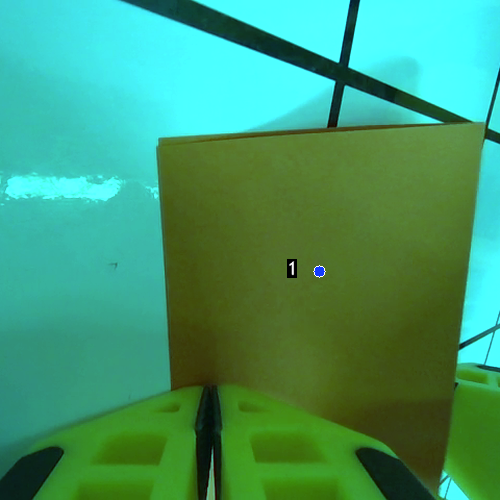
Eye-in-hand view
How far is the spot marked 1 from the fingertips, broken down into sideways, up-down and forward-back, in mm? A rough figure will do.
right by 26 mm / up by 25 mm / forward by 16 mm

